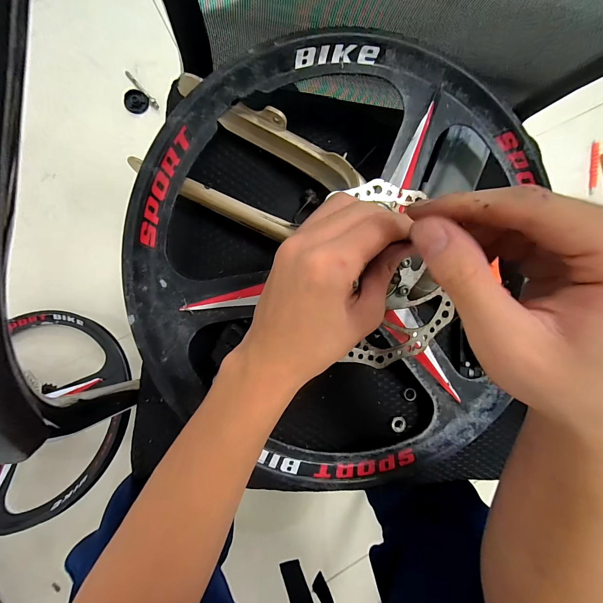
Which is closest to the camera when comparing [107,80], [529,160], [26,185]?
[529,160]

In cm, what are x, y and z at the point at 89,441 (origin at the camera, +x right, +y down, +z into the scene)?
(-54.4, 35.8, 76.9)

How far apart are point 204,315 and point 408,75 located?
28.7 centimetres

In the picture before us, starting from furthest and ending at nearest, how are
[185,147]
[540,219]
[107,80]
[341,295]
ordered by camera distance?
[107,80] > [185,147] > [341,295] > [540,219]

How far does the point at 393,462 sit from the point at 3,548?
43.98 inches

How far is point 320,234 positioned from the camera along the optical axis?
159 millimetres

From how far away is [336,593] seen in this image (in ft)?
2.64

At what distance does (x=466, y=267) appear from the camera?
11.9 centimetres

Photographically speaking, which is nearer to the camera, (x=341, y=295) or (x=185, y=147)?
(x=341, y=295)

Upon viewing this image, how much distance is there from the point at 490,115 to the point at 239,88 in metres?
0.23

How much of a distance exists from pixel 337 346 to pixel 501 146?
0.28 metres

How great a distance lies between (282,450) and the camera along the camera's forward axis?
29.2 centimetres

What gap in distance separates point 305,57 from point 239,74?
0.06 m

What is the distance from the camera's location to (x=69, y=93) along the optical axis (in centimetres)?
68.6

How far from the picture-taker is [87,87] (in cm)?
71.1

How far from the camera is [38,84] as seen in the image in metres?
0.63

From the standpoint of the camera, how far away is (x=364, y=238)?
0.15 meters

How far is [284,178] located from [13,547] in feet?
3.95

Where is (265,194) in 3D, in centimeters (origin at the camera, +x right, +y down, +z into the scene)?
(-3.9, -11.6, 32.7)

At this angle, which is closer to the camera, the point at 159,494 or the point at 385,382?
the point at 159,494

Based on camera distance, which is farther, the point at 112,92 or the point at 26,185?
the point at 112,92

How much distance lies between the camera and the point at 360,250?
15.2 cm

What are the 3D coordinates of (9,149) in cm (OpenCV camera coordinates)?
(-12.8, -6.7, 13.2)
